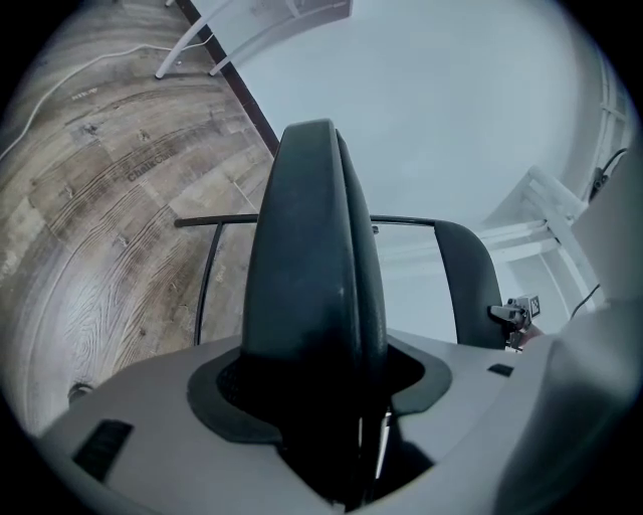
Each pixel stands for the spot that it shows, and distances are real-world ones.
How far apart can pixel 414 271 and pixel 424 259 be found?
0.107 m

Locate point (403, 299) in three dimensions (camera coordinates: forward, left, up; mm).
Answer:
(870, -518, -265)

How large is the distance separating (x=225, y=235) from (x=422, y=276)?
1.087 metres

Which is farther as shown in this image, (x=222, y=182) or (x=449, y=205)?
(x=449, y=205)

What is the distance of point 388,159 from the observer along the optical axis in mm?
826

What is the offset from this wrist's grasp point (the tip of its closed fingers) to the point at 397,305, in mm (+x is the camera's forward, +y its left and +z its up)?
(762, -471, -250)

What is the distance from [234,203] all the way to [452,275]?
2.598 feet

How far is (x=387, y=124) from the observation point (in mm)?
663

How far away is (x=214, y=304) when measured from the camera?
0.432m

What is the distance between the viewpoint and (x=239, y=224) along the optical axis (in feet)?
1.926

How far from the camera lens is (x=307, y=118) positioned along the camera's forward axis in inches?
27.09

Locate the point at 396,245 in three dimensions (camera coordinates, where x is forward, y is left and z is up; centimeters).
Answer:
(102.1, -54.0, 8.2)

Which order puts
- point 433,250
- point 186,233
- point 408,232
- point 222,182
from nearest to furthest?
point 186,233
point 222,182
point 433,250
point 408,232

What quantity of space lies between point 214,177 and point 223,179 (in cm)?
4.5

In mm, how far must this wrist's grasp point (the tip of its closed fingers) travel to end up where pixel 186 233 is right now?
520

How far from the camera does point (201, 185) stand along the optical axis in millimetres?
431

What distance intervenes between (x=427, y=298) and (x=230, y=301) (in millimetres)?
1039

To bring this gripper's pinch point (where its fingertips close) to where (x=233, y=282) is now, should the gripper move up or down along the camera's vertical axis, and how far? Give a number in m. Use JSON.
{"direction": "down", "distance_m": 0.040}

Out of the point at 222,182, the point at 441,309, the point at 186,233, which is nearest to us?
the point at 186,233

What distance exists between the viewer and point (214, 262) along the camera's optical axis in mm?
461

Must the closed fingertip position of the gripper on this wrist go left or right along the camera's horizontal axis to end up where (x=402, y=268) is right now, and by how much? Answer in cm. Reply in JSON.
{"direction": "right", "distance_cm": 53.2}

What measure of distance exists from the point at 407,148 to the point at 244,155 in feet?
3.114

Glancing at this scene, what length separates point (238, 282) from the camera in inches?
21.36

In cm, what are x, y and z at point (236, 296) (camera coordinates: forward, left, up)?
(52.0, 32.1, -14.8)

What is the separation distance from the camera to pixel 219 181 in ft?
1.653

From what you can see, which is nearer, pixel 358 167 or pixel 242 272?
pixel 242 272
